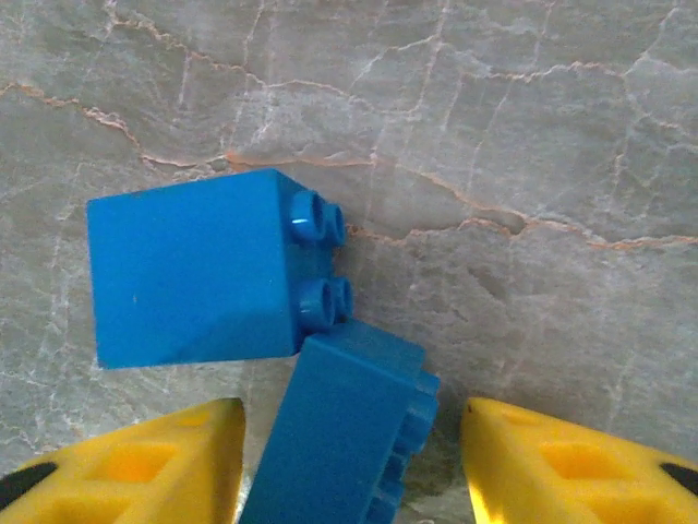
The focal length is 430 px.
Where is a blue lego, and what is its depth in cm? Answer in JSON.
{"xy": [212, 270], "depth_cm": 7.2}
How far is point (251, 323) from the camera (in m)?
0.071
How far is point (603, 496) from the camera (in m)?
0.057
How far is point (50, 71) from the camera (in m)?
0.121
